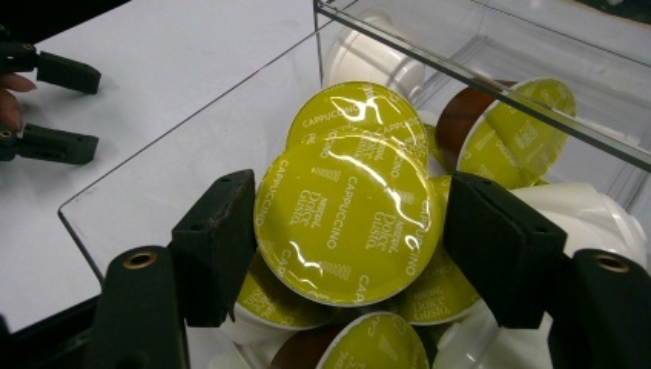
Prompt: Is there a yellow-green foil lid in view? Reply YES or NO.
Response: YES

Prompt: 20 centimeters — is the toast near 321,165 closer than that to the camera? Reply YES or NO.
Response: Not in the image

